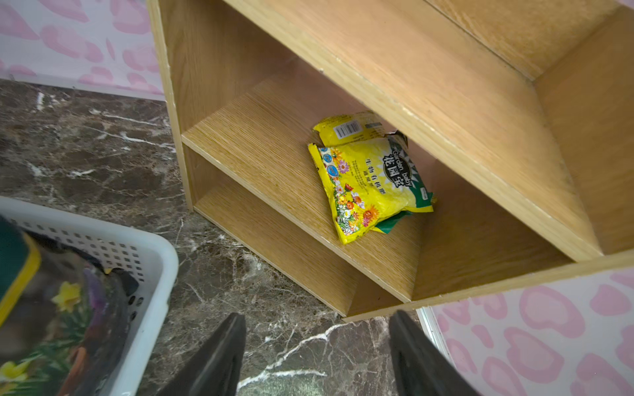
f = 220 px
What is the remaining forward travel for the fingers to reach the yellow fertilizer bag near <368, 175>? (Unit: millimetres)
Still 183 mm.
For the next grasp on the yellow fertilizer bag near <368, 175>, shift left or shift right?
The yellow fertilizer bag near <368, 175>? right.
